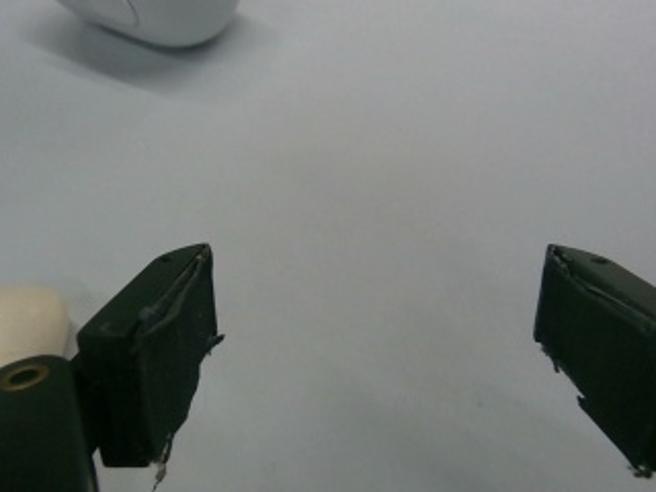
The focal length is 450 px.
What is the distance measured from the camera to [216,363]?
0.568 ft

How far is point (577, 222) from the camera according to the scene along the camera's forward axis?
0.209 m

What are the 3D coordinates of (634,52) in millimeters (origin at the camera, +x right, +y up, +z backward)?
(199, 126, -283)

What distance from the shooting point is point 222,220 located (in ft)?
0.692

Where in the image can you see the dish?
(156, 19)

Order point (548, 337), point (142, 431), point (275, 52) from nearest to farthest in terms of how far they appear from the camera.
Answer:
point (142, 431) < point (548, 337) < point (275, 52)

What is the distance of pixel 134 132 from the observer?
24.3 cm

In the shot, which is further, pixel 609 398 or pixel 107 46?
pixel 107 46

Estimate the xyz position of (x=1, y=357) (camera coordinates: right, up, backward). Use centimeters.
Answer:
(-10.3, -3.5, -14.2)

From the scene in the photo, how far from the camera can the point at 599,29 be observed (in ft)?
0.973

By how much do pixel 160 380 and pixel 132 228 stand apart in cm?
15.4

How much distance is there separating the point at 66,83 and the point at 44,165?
0.068 m

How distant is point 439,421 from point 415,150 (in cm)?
13.6

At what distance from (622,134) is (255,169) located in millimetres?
201

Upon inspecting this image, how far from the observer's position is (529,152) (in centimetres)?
23.4

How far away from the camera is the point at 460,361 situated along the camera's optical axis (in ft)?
0.570

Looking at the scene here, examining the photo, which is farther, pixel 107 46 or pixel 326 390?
pixel 107 46

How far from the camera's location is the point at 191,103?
25.6 cm
